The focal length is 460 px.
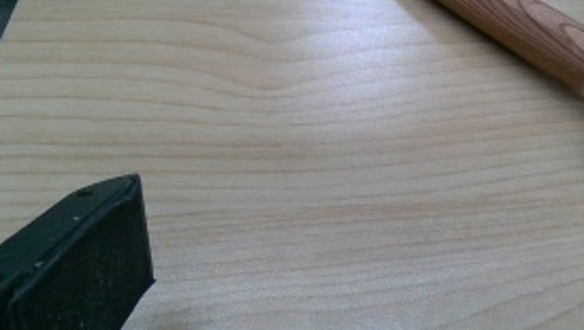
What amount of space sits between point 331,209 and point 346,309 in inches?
1.14

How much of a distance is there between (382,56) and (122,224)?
0.123 m

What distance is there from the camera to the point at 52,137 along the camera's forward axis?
141 millimetres

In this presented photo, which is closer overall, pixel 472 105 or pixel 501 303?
pixel 501 303

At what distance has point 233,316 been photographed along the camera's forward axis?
0.360 ft

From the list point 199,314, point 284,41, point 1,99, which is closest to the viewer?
point 199,314

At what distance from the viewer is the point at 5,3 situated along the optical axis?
1.247m

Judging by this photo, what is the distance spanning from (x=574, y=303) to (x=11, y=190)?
0.153m

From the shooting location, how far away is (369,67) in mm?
168

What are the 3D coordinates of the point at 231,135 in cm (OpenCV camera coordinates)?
(-1.8, -0.9, 14.5)

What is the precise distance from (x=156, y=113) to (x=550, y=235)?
0.407 ft

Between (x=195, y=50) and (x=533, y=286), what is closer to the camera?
(x=533, y=286)

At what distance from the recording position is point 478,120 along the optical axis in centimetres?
15.5

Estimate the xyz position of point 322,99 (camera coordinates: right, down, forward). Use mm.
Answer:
(11, -22, 157)

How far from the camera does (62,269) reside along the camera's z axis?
0.063 m

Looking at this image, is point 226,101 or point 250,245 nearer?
point 250,245

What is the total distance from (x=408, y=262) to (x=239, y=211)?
0.047 m

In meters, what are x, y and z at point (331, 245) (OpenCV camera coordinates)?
(0.011, 0.022, 0.122)

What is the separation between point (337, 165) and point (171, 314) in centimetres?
6.2

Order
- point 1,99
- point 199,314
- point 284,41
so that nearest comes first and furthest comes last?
point 199,314 → point 1,99 → point 284,41

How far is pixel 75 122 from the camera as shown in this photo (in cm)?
14.5

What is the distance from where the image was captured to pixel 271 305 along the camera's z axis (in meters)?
0.112

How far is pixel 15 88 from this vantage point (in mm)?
153
